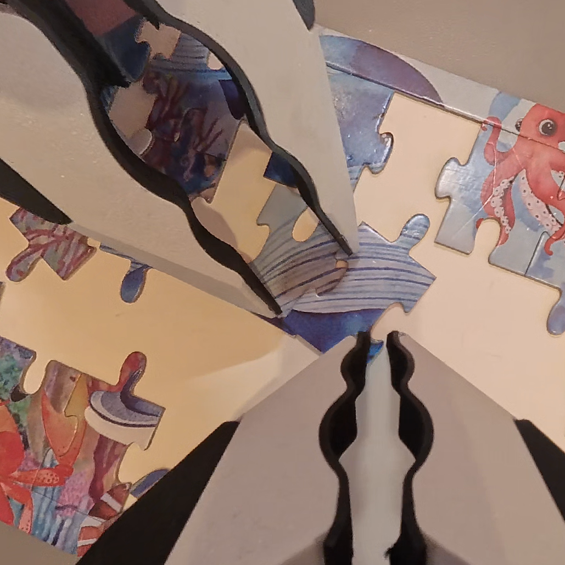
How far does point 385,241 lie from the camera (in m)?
0.165

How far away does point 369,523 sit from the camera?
0.455 ft

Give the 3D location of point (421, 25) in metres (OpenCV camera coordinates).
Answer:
(0.055, -0.093, 0.182)

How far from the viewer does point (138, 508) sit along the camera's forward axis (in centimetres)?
7.5

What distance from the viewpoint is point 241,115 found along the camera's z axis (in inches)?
7.56

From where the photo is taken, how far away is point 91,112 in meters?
0.117

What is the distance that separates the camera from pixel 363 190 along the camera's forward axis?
0.172 m

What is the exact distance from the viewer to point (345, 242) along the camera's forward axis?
6.01 inches

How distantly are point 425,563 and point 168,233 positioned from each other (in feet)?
0.338

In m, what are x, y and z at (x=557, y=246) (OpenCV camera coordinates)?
(0.097, -0.014, 0.146)

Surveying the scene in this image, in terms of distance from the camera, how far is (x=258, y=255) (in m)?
0.176

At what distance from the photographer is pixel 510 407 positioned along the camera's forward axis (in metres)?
0.137

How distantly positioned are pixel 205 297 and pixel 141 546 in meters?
0.115

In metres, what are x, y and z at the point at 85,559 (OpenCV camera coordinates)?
(-0.029, 0.042, 0.067)
